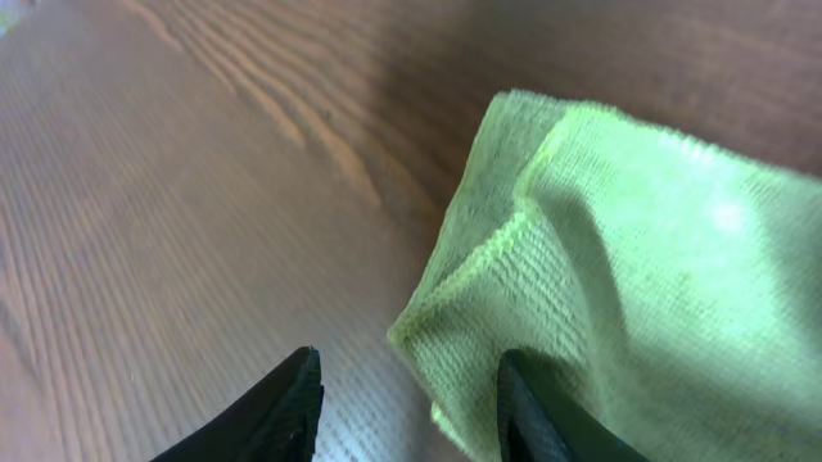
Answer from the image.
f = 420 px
[request] what in-plane offset gets the end effector aligned with the cloth at (x=626, y=262) in the wrist cam view
Report lengths in inches.
[reply] Move 2.2 in to the right and 0.8 in up to align with the cloth at (x=626, y=262).
[request] fingertips to the cloth at (x=626, y=262), forward component along the gripper's axis only in inches?
[reply] It's 0.8 in.
